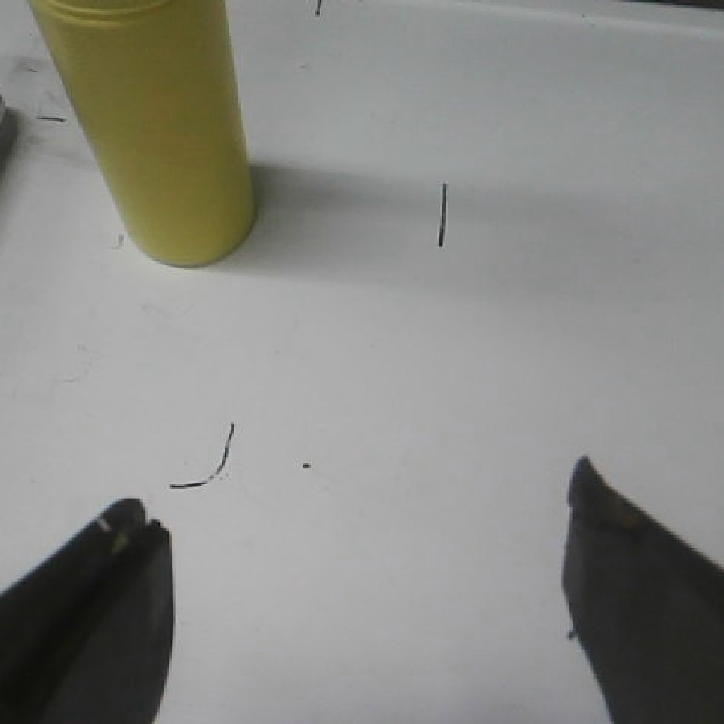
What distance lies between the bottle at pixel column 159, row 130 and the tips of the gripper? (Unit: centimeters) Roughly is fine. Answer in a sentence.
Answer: That's about 20 cm.
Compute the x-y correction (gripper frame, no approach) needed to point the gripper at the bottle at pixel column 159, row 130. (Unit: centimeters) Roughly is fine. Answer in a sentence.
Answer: The gripper should go 7 cm to the left and 5 cm up.
